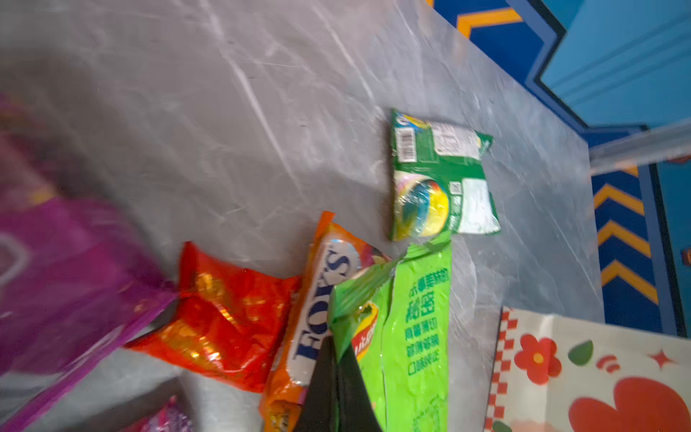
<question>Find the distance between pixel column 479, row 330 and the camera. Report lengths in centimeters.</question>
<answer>29.5</answer>
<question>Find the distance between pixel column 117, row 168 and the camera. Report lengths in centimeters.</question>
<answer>16.3</answer>
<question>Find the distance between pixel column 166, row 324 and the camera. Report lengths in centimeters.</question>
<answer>14.4</answer>
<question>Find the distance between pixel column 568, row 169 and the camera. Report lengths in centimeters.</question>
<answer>47.5</answer>
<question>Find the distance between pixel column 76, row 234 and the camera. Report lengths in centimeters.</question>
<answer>10.1</answer>
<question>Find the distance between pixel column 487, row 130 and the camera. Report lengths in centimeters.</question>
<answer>36.9</answer>
